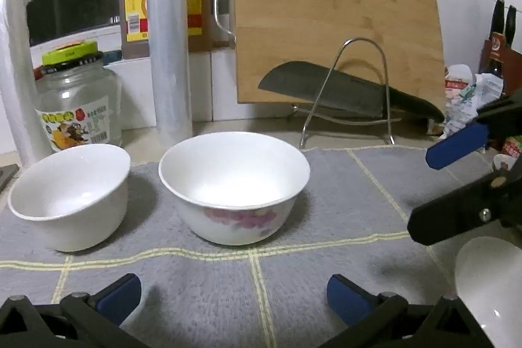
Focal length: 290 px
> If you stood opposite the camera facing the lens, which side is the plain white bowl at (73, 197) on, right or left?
Right
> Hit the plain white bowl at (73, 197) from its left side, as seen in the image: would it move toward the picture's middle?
Yes
